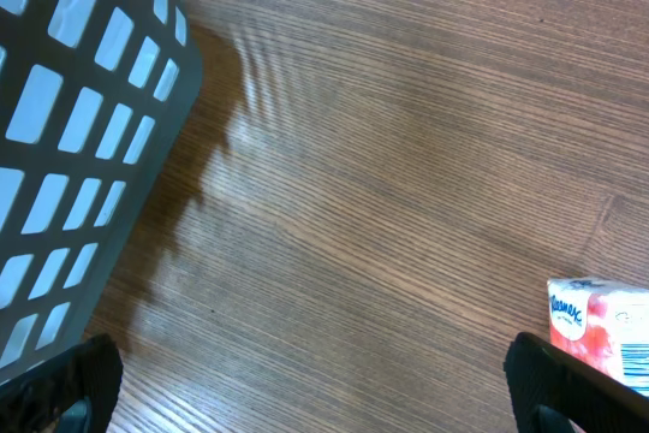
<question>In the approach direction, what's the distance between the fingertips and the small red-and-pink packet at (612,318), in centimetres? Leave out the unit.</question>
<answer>5.7</answer>
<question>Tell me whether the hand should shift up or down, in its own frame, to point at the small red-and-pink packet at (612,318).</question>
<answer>down</answer>
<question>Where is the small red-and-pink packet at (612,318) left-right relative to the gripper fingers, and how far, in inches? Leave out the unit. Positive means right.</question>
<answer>+4.9</answer>
